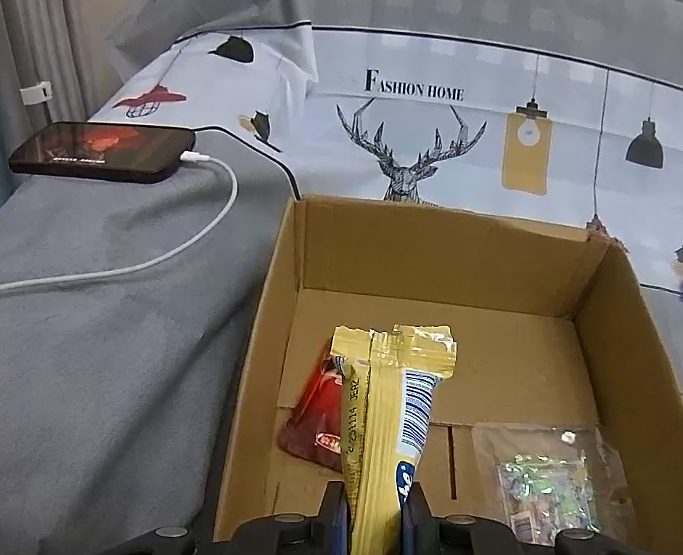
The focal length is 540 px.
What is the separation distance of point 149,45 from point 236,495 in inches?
26.51

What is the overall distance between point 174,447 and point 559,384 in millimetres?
318

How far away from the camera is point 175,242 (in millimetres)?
367

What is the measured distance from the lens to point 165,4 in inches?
26.71

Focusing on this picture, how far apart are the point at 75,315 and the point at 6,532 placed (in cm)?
13.7

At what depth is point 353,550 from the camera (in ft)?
0.388

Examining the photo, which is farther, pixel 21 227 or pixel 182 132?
pixel 182 132

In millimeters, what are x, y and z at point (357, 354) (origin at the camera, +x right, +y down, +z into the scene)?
(5, 23, 159)

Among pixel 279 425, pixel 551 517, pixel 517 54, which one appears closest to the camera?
pixel 551 517

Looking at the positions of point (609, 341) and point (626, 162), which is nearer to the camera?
point (609, 341)

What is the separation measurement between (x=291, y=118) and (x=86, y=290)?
411mm

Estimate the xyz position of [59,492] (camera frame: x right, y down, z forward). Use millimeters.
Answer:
(-153, 107, 242)

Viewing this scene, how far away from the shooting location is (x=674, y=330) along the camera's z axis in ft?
1.726

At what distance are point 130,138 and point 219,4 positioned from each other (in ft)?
1.144

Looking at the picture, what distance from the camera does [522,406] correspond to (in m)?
0.416

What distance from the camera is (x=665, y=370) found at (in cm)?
32.6

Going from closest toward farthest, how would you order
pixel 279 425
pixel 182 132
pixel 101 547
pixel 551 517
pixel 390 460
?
pixel 390 460
pixel 101 547
pixel 551 517
pixel 279 425
pixel 182 132

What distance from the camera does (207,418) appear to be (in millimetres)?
376

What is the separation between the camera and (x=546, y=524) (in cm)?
32.8

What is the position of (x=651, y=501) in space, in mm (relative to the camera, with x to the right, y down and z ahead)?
(215, 149, 304)

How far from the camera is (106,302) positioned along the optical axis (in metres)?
0.319

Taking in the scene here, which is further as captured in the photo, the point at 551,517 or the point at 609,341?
the point at 609,341

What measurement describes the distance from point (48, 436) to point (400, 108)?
57.4 centimetres
